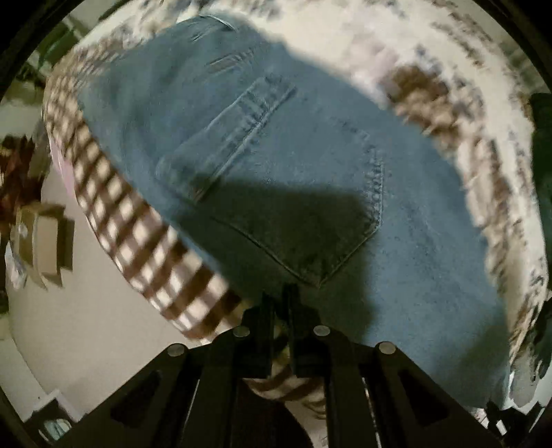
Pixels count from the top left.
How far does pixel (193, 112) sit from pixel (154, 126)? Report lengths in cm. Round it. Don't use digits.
Four centimetres.
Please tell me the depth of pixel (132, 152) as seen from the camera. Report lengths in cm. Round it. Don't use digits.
Seventeen centimetres.
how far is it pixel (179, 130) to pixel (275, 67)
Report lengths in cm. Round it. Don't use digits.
Thirteen centimetres.
